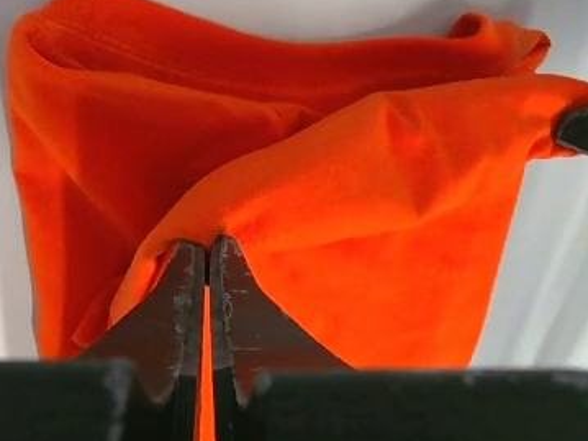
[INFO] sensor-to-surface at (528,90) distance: 10 inches
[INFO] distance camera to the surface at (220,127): 8 inches
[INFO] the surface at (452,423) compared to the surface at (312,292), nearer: The surface at (452,423)
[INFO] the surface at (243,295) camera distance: 4 inches
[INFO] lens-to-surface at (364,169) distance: 8 inches
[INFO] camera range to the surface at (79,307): 9 inches
